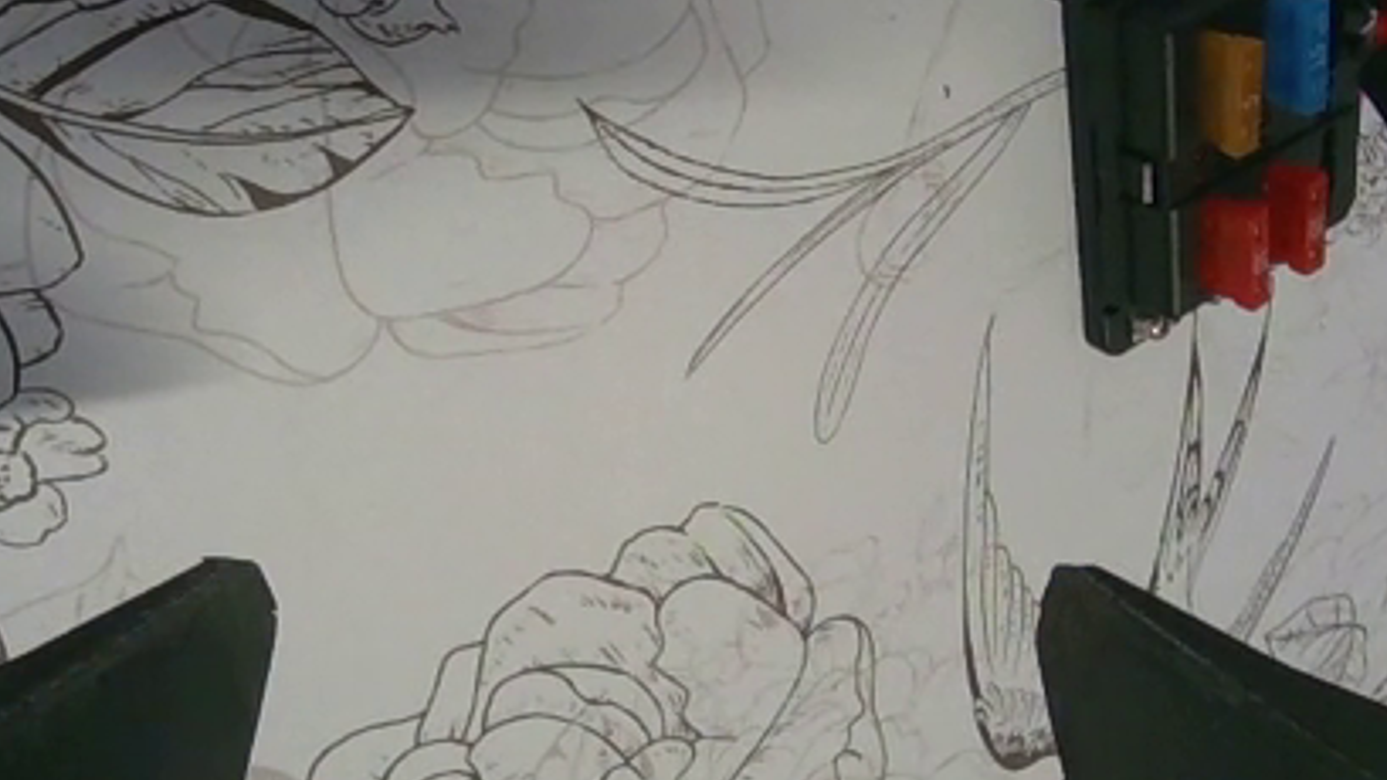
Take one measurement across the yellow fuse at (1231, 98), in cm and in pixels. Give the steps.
Actual span: about 1.8 cm
Edge pixels: (1231, 35), (1231, 154)
Apparent span = 154 - 35 = 119 px
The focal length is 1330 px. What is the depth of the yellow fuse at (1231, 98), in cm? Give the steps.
Depth = focal length * actual span / apparent span = 1330 * 1.8 / 119 = 20.1 cm
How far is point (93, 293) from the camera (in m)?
0.161
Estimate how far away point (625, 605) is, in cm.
22.7
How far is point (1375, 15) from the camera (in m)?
0.215
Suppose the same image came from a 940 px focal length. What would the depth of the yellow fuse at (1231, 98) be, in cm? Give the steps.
Depth = focal length * actual span / apparent span = 940 * 1.8 / 119 = 14.2 cm
